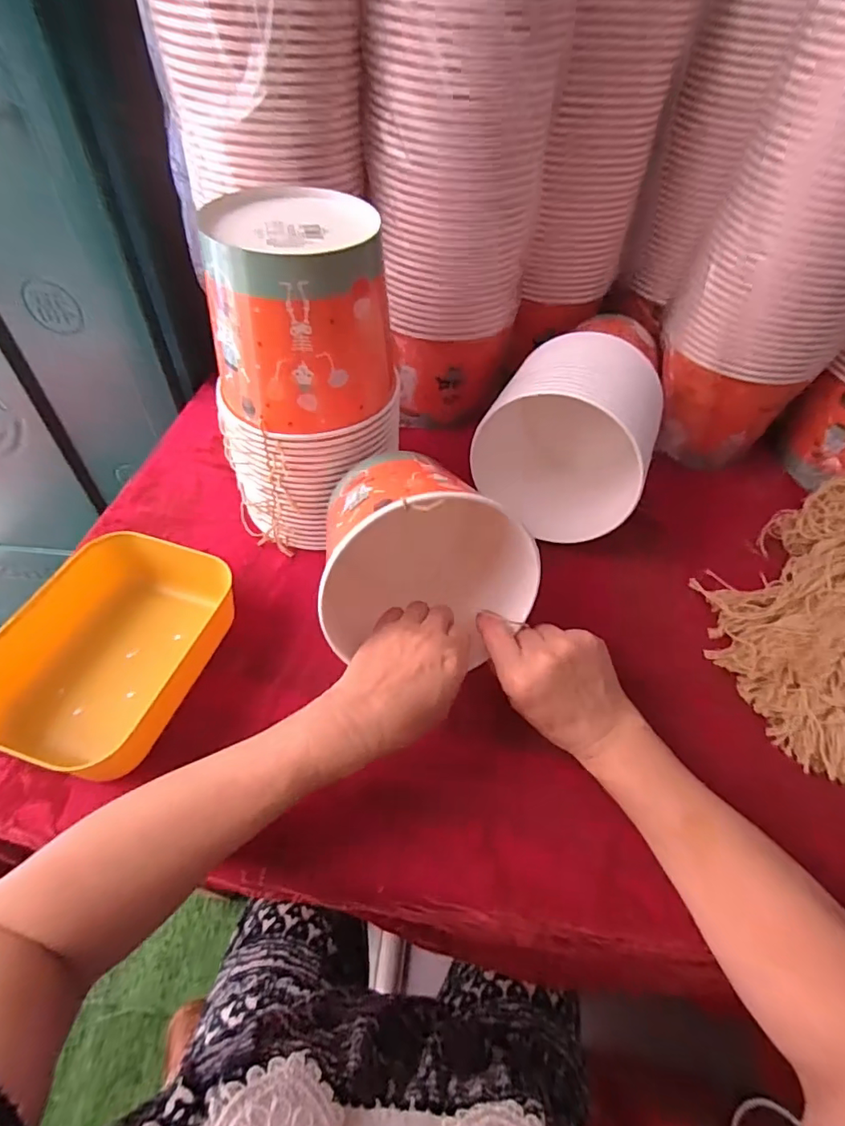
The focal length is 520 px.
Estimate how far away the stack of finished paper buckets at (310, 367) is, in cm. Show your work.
Opposite edges: (282, 187), (322, 550)
Real size ≈ 33.5 cm
Size in pixels = √((322 - 282)² + (550 - 187)²) = 365 px
Depth = focal length × real size / size in pixels = 520 × 33.5 / 365 = 47.7 cm
